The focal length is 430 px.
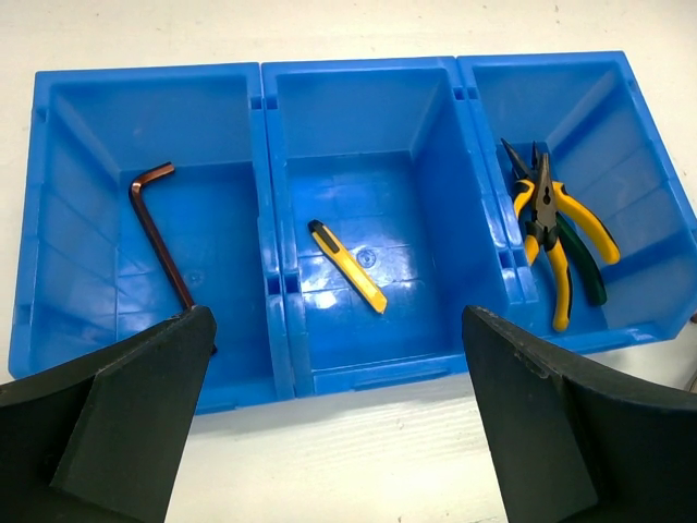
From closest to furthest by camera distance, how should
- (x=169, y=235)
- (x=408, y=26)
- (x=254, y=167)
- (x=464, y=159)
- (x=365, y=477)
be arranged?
(x=254, y=167) → (x=464, y=159) → (x=365, y=477) → (x=169, y=235) → (x=408, y=26)

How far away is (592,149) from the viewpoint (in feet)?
1.268

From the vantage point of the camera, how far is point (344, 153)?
16.23 inches

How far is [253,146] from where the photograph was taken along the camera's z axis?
0.287 m

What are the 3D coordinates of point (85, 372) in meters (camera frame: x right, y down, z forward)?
(-0.055, 0.022, 0.087)

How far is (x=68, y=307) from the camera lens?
27.7cm

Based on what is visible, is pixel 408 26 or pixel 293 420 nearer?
pixel 293 420

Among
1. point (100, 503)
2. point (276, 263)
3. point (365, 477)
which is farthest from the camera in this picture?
point (365, 477)

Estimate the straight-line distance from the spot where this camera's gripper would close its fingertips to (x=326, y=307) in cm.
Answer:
22.0

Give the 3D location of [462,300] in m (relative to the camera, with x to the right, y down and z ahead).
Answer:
(0.088, 0.026, 0.340)

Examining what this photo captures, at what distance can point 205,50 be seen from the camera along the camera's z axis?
0.442 meters

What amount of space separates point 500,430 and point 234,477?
272 mm

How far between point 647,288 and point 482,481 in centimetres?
20.6

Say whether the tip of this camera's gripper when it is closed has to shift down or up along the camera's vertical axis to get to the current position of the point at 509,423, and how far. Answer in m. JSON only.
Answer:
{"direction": "down", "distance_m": 0.023}

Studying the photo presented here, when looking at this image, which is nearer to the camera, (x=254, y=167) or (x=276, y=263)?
(x=276, y=263)

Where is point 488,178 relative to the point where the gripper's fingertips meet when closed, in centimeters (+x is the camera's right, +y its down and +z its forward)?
(10.3, -7.9, 15.1)

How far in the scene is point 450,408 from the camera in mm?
356

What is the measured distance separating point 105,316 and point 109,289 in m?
0.024

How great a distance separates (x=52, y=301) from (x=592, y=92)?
44.9 cm

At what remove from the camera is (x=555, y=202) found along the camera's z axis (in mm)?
391

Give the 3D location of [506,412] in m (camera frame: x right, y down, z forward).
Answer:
(0.040, 0.037, 0.109)

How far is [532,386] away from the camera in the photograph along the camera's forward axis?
93mm

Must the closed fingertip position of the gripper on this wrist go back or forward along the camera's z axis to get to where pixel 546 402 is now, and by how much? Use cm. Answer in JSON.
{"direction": "back", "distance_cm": 6.3}

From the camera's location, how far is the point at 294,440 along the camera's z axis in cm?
33.5

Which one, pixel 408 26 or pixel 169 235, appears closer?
pixel 169 235

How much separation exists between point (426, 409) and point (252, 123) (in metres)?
0.261

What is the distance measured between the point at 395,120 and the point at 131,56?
0.283 m
